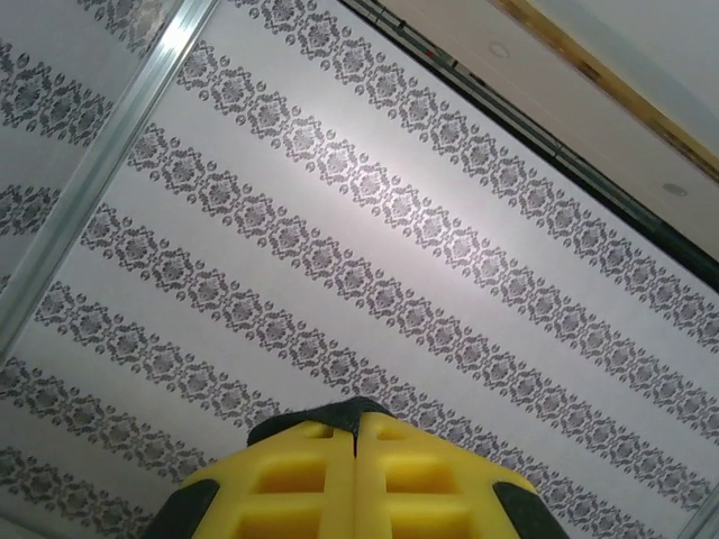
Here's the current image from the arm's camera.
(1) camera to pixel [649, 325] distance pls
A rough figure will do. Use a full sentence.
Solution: From the lens, pixel [649, 325] is about 77 centimetres away.
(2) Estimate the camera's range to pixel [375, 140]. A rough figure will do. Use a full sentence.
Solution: Measured from the camera, pixel [375, 140] is 66 centimetres away.
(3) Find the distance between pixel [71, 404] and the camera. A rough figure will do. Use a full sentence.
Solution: Pixel [71, 404] is at a depth of 67 centimetres.
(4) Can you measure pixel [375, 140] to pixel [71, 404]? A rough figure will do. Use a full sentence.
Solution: The 3D distance between pixel [375, 140] and pixel [71, 404] comes to 61 centimetres.
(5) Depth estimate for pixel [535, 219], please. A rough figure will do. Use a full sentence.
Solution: The estimated depth of pixel [535, 219] from the camera is 72 centimetres.
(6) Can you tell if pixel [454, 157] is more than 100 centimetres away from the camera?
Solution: Nope
